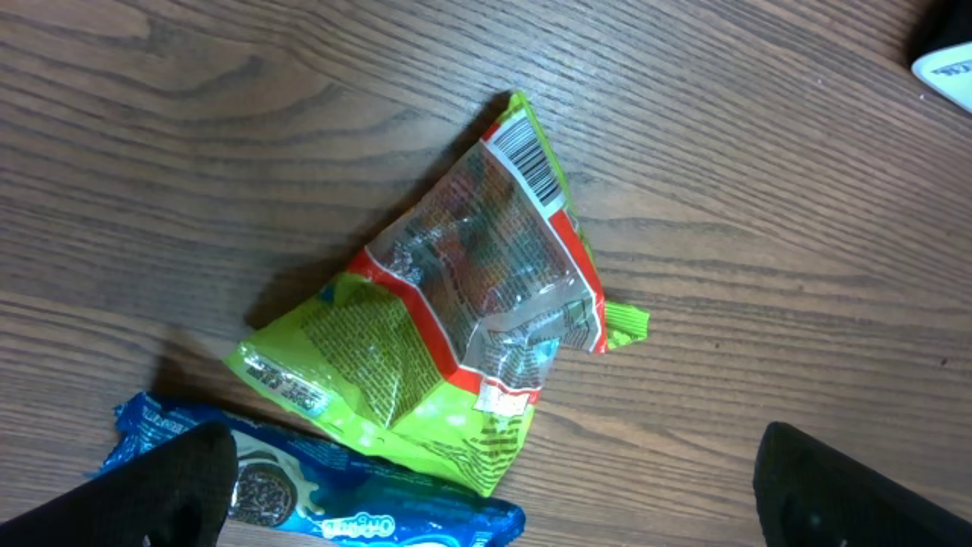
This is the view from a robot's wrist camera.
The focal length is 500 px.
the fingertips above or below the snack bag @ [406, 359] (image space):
below
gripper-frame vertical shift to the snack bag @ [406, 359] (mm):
47 down
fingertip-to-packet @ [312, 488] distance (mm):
159
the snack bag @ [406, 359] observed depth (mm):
201
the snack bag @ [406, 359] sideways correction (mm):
33 left
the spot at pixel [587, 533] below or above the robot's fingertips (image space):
below
